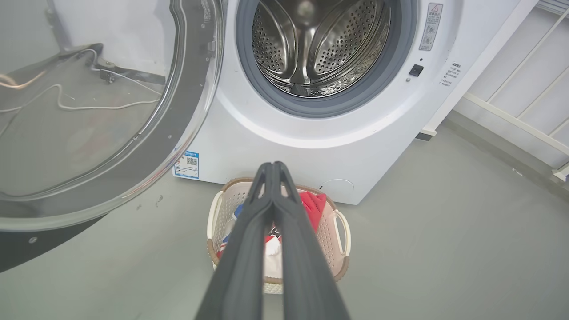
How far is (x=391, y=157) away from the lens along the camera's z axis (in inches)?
23.39

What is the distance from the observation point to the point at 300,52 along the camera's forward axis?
2.602 ft

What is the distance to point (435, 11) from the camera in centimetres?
38.0

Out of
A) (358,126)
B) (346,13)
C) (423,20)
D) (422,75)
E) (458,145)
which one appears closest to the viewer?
(423,20)

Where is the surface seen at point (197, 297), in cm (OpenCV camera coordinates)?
(-18.7, 31.3, 47.2)

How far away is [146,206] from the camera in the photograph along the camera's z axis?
1.949ft

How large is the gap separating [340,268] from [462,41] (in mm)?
504

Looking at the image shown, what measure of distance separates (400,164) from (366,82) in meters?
0.692

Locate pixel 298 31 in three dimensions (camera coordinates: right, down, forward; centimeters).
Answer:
(5.5, -42.3, 74.5)

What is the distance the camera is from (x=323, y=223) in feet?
1.909

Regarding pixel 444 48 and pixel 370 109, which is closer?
pixel 444 48

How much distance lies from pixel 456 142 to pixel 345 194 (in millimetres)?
1198

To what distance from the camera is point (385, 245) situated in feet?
2.279

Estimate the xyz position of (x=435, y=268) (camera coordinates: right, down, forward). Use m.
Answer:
(0.487, 0.362, 0.677)

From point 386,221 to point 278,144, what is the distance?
503 mm

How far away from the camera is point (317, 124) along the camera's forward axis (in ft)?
1.782

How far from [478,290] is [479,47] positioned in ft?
2.381

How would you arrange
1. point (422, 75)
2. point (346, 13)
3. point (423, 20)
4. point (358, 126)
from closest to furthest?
point (423, 20)
point (422, 75)
point (358, 126)
point (346, 13)

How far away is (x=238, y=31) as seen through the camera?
0.407 meters

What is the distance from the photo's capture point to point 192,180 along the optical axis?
690 mm

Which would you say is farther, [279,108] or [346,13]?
[346,13]

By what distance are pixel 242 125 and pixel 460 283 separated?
2.688 feet
